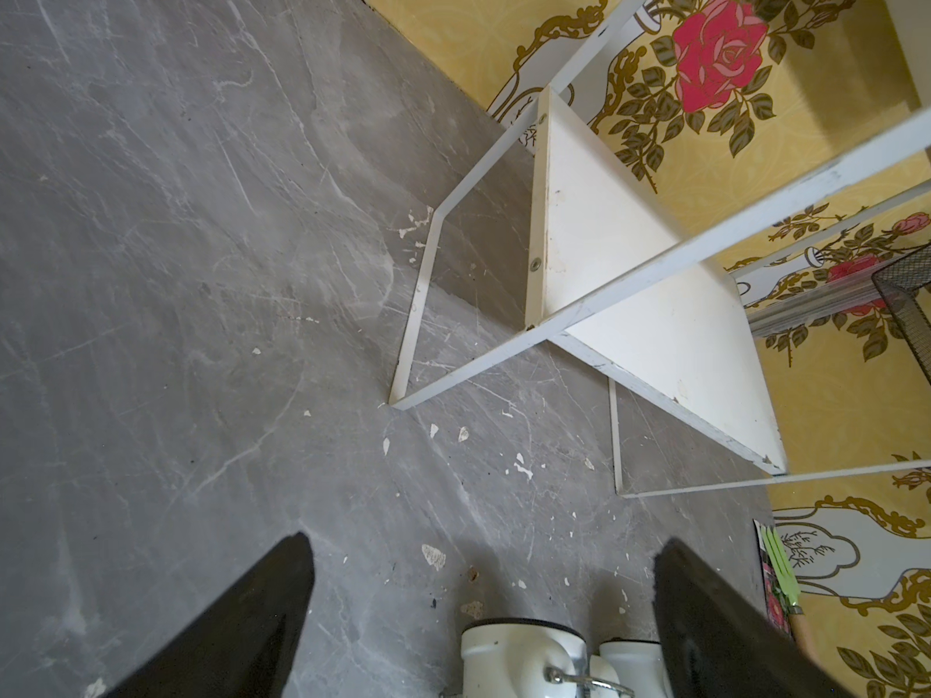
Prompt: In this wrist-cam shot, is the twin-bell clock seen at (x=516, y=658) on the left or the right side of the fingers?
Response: right

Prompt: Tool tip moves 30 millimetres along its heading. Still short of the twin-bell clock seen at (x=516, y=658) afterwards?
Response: yes

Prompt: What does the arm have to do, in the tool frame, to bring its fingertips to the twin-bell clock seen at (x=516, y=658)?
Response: 22 millimetres to the right; 152 millimetres down; 53 millimetres forward

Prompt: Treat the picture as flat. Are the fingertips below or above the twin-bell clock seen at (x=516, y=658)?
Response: above

